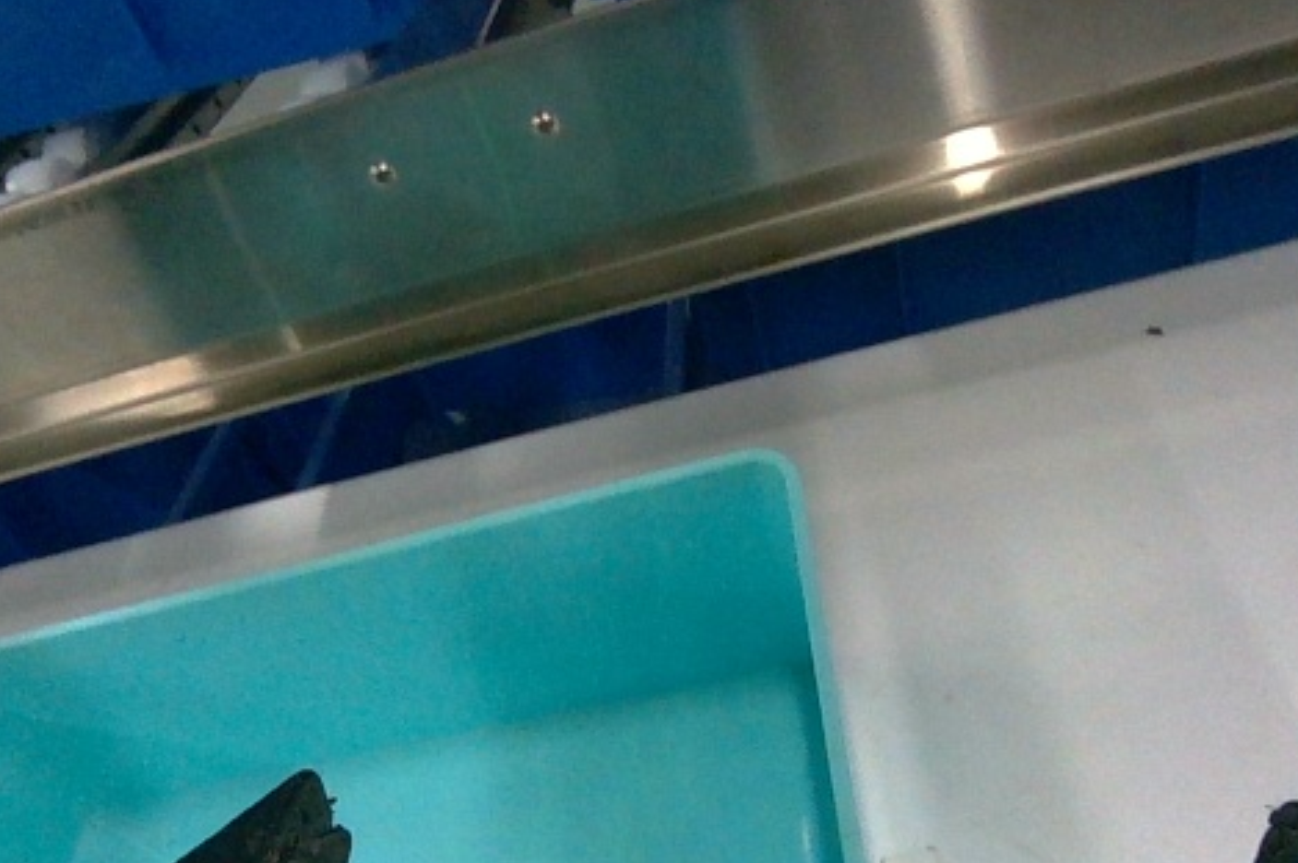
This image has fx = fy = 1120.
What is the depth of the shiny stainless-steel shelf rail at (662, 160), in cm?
36.9
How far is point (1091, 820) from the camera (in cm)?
32.2
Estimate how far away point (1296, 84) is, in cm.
35.2
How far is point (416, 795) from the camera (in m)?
0.389
